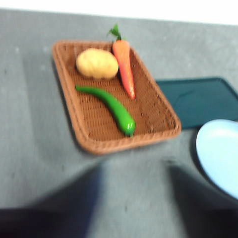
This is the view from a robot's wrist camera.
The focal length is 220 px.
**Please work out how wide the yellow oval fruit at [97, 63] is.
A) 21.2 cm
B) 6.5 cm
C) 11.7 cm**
B

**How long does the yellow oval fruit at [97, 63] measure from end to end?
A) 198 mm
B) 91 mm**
B

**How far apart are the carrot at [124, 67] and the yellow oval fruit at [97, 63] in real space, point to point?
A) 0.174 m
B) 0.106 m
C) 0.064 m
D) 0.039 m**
C

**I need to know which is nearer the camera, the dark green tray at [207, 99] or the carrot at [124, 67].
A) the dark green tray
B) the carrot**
B

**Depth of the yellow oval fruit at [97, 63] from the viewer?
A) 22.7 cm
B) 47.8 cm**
B

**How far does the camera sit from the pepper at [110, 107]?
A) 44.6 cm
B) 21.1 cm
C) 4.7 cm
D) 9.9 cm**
A

